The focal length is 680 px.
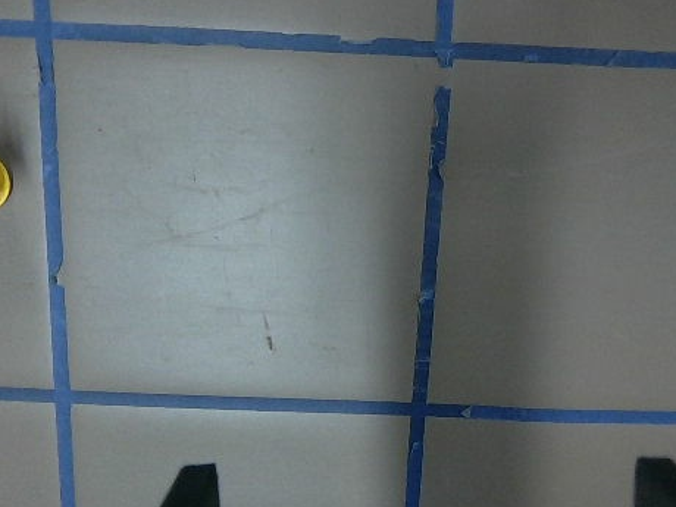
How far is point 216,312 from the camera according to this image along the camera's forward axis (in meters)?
0.45

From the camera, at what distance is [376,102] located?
0.41 meters

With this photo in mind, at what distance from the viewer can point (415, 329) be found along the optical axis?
0.45 meters

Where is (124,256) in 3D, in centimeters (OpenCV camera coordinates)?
(-13.7, 0.2, 44.5)

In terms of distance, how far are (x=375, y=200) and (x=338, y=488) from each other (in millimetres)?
209

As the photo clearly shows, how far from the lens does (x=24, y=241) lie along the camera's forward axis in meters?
0.44

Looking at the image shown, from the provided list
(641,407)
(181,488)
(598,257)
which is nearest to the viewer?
(181,488)

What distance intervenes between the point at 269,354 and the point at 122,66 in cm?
20.4

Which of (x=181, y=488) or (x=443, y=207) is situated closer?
(x=181, y=488)

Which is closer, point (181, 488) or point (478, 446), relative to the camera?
point (181, 488)

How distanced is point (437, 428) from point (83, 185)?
0.28 meters

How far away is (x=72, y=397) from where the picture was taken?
0.47m

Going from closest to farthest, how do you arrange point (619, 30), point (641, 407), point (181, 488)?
1. point (181, 488)
2. point (619, 30)
3. point (641, 407)

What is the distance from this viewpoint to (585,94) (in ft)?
1.34

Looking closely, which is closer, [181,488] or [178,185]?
[181,488]

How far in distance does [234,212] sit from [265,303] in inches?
2.51

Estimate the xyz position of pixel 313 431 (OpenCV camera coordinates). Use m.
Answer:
(-0.016, 0.122, 0.475)

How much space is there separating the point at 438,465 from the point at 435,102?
0.822 feet

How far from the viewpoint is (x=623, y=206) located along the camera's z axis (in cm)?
42.7

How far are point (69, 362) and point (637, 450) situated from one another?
39.4cm

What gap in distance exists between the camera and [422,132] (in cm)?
41.8

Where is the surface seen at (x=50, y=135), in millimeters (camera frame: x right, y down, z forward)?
(-176, -73, 426)

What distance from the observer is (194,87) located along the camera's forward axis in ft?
1.36
